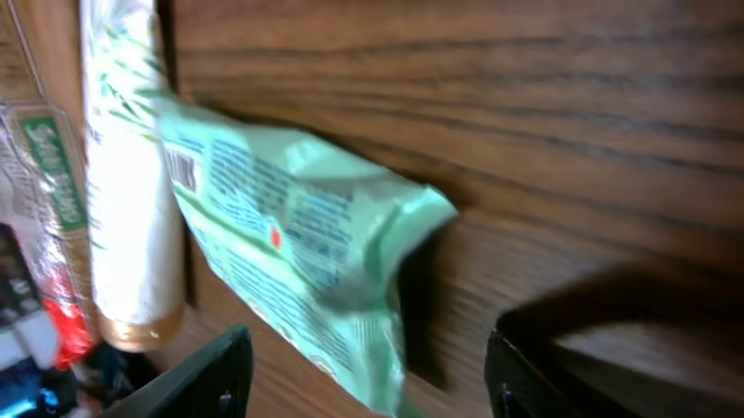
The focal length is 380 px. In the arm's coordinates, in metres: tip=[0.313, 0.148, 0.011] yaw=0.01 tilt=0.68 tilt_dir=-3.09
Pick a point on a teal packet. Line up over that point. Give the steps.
Teal packet: at (308, 221)
Going straight down, the gripper lands at: (371, 342)
Offset right in the picture ≈ -0.021 m
Offset up in the picture ≈ 0.027 m
Picture right, in the arm's axes = (cos(yaw), sin(yaw)) = (cos(0.01), sin(0.01)) = (1.000, 0.010)
Picture up, in the arm's axes = (-sin(yaw), cos(yaw)) = (-0.010, 1.000)
Move = offset right × picture right + offset up × picture up = -0.021 × (1.000, 0.010) + 0.027 × (-0.010, 1.000) = (-0.021, 0.027) m
Goal = tip + move = (0.313, 0.148) + (-0.021, 0.027) = (0.292, 0.175) m
Distance to move = √((-0.021)² + 0.027²) = 0.034 m
Lined up to begin with (within 0.02 m)? 0.034 ≥ 0.02, so no
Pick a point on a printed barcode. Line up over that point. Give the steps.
Printed barcode: at (181, 164)
Going straight down, the gripper lands at: (371, 342)
Offset right in the picture ≈ -0.091 m
Offset up in the picture ≈ 0.027 m
Picture right, in the arm's axes = (cos(yaw), sin(yaw)) = (cos(0.01), sin(0.01)) = (1.000, 0.010)
Picture up, in the arm's axes = (-sin(yaw), cos(yaw)) = (-0.010, 1.000)
Move = offset right × picture right + offset up × picture up = -0.091 × (1.000, 0.010) + 0.027 × (-0.010, 1.000) = (-0.091, 0.026) m
Goal = tip + move = (0.313, 0.148) + (-0.091, 0.026) = (0.222, 0.174) m
Distance to move = √((-0.091)² + 0.026²) = 0.095 m
Lined up to begin with (within 0.02 m)? 0.095 ≥ 0.02, so no
